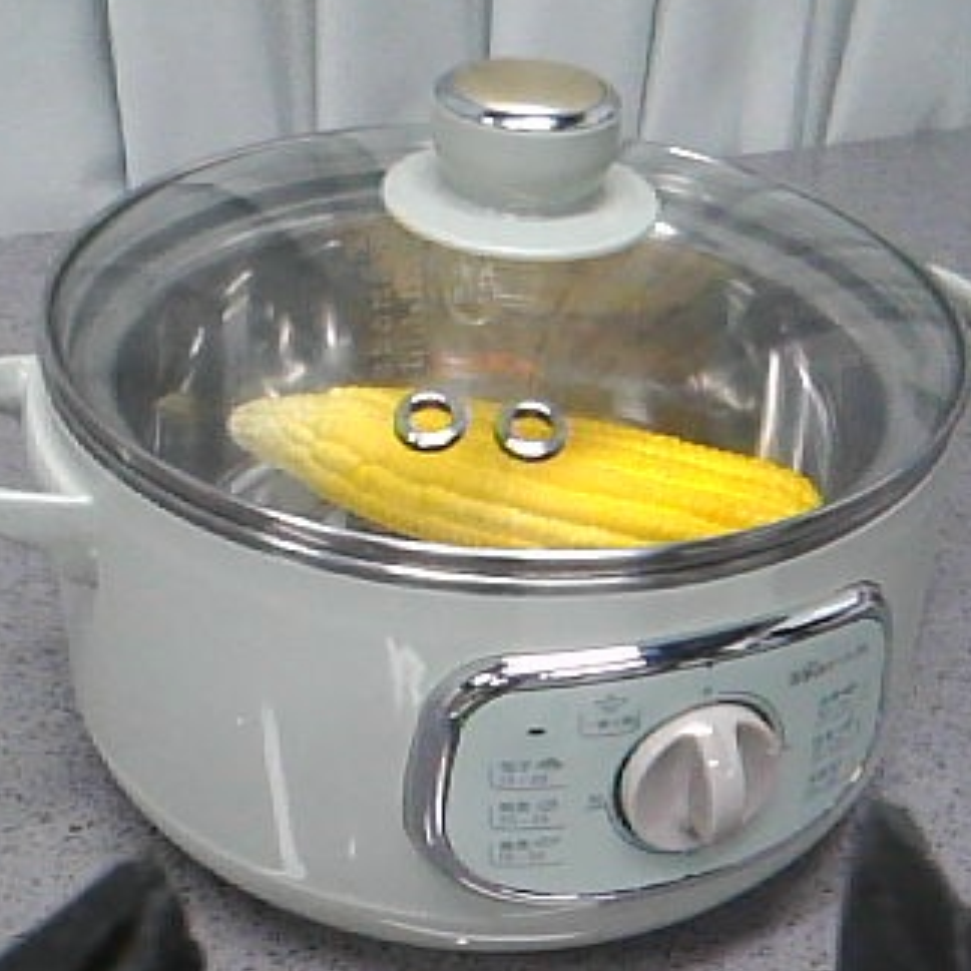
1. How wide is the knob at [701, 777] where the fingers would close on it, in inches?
1.6 inches
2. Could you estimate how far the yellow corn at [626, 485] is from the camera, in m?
0.408 metres
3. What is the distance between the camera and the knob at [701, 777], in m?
0.323 metres
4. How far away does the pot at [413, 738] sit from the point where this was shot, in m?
0.321 metres
